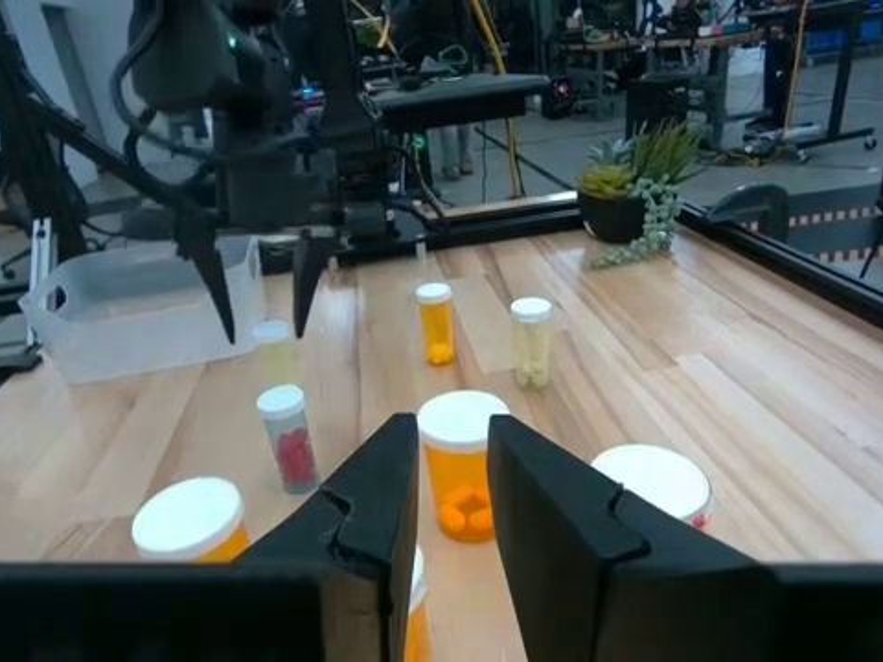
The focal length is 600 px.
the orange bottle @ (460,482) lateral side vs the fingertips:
right
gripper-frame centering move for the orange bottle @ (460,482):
right: 2cm, then down: 11cm
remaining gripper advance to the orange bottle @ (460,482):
15cm
